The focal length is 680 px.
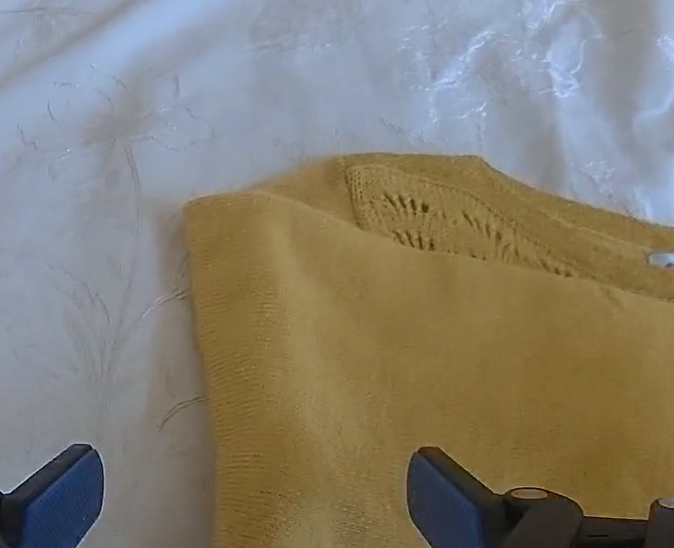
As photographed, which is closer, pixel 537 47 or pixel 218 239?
pixel 218 239

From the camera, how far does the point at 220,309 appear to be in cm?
20.1

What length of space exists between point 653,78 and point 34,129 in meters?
0.284

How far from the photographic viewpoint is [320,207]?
23.0cm

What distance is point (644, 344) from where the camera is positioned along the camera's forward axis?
213 mm

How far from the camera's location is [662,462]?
0.620ft

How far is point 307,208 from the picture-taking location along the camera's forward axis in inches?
8.94

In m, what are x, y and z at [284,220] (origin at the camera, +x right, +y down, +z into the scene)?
(-0.017, -0.018, 0.223)

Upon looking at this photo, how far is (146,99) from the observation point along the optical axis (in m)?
0.257

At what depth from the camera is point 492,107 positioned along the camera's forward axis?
0.890 ft

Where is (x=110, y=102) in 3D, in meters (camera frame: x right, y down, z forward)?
(-0.089, -0.070, 0.254)

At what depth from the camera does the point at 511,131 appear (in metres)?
0.265

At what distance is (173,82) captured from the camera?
0.263 meters

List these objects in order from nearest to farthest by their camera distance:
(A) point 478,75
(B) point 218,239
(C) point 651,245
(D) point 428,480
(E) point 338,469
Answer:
(D) point 428,480 < (E) point 338,469 < (B) point 218,239 < (C) point 651,245 < (A) point 478,75

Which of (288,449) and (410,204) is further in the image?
(410,204)

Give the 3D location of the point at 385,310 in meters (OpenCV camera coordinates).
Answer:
(0.015, 0.011, 0.211)

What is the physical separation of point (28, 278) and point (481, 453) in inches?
6.05

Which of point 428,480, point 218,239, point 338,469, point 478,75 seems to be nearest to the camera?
point 428,480

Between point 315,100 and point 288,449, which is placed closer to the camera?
point 288,449

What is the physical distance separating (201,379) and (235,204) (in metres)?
0.059

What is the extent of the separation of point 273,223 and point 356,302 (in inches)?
1.49

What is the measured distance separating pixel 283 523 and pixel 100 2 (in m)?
0.255

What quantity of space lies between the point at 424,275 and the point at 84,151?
0.435ft
